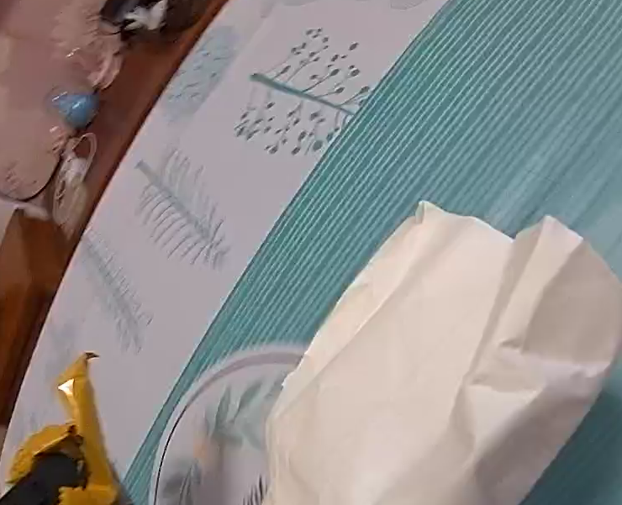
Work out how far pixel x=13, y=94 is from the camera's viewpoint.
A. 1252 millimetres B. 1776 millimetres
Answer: A
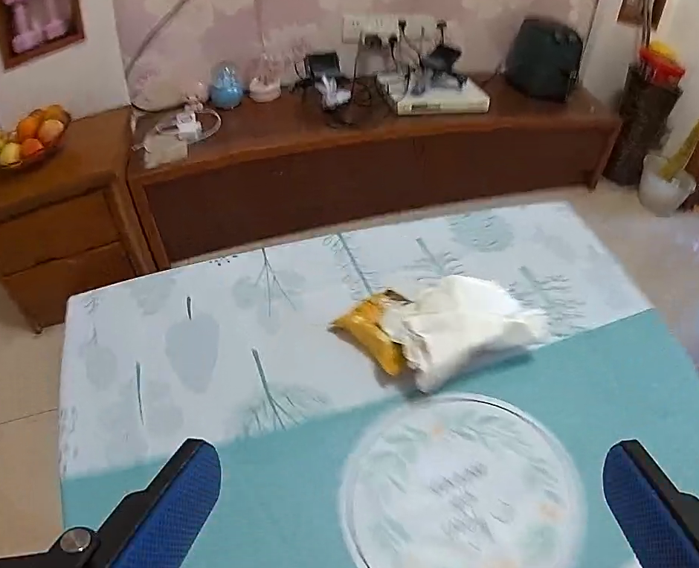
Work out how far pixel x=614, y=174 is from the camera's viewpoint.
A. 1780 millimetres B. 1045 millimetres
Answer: A
